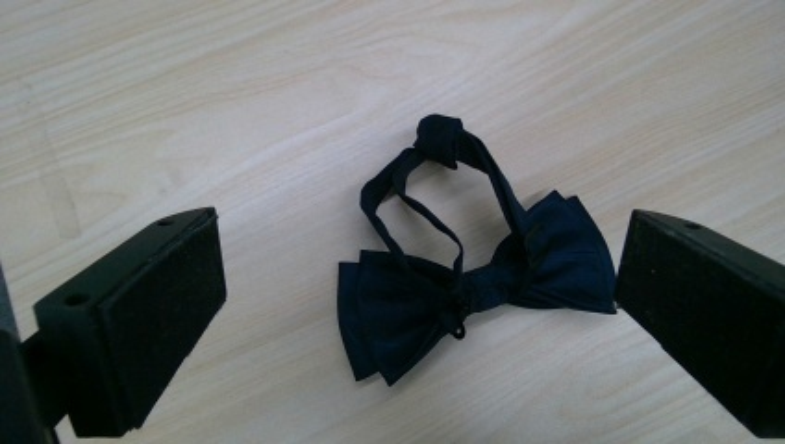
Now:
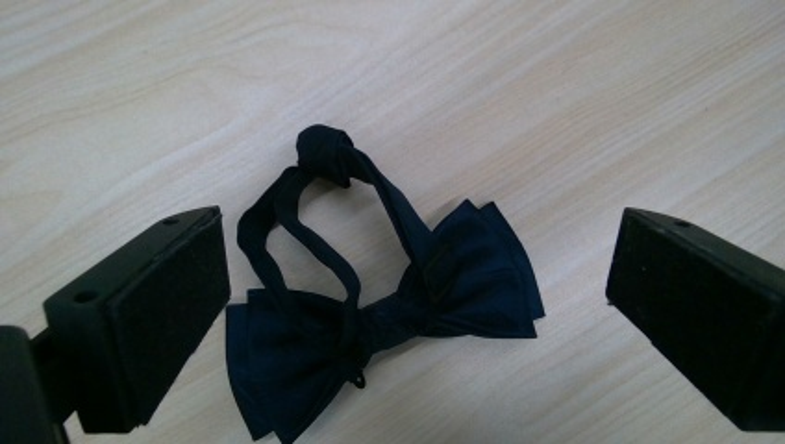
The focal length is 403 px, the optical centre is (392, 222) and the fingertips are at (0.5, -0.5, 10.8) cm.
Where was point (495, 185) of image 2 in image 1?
[578, 182]
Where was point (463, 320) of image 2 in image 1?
[551, 291]
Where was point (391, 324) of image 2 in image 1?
[489, 287]
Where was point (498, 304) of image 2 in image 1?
[581, 281]
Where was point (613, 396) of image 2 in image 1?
[684, 382]
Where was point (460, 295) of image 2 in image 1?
[548, 269]
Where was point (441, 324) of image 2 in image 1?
[531, 293]
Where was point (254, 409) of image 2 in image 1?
[361, 352]
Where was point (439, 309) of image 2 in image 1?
[531, 279]
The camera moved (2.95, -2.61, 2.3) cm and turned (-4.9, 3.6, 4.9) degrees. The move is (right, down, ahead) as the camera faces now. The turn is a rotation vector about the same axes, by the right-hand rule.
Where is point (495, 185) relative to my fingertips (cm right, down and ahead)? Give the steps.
In image 1: (578, 182)
Lens distortion: small
Without the rotation = (578, 182) rotated by (4.9, -3.6, -4.9) degrees = (545, 134)
Disparity in y = 134 − 185 = -51 px
Pixels from centre = 134 − 222 = -88 px
Depth = (focal length × move down − pixels from centre × move ahead) / disparity = (403 × (-2.61) − (-88) × 2.3) / (-51) = (-1051.83 − (-202.4)) / (-51) = -849.43 / (-51) = 16.7 cm
Right of the camera = (x − centre x) × depth / focal length = (495 − 392) × 16.7 / 403 = 4.3 cm
Down from the camera = (y − centre y) × depth / focal length = (185 − 222) × 16.7 / 403 = -1.5 cm
From the fingertips = (right, down, depth) − fingertips = (4.3, -1.5, 16.7) − (0.5, -0.5, 10.8) = (3.8, -1.0, 5.9) cm
Between the fingers? no
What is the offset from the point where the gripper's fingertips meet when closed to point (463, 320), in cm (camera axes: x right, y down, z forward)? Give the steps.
In image 1: (551, 291)
Lens distortion: small
Without the rotation = (551, 291) rotated by (4.9, -3.6, -4.9) degrees = (525, 243)
Disparity in y = 243 − 320 = -77 px
Pixels from centre = 243 − 222 = 21 px
Depth = (focal length × move down − pixels from centre × move ahead) / disparity = (403 × (-2.61) − 21 × 2.3) / (-77) = (-1051.83 − 48.3) / (-77) = -1100.13 / (-77) = 14.3 cm
Right of the camera = (x − centre x) × depth / focal length = (463 − 392) × 14.3 / 403 = 2.5 cm
Down from the camera = (y − centre y) × depth / focal length = (320 − 222) × 14.3 / 403 = 3.5 cm
From the fingertips = (right, down, depth) − fingertips = (2.5, 3.5, 14.3) − (0.5, -0.5, 10.8) = (2.0, 4.0, 3.5) cm
Between the fingers? no
